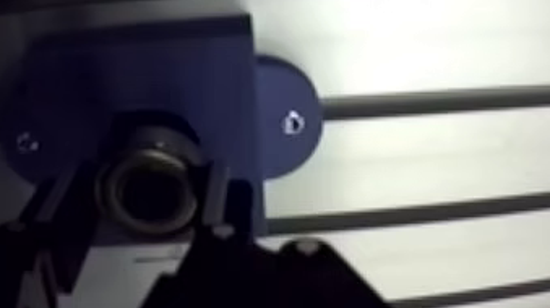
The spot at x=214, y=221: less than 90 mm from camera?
No.
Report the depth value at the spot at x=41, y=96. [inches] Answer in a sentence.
The spot at x=41, y=96 sits 7.5 in from the camera.
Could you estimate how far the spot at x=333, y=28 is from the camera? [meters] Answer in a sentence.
The z-distance from the camera to the spot at x=333, y=28 is 0.212 m.
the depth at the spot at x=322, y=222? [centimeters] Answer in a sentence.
Relative to the camera, the spot at x=322, y=222 sits at a depth of 25.4 cm.
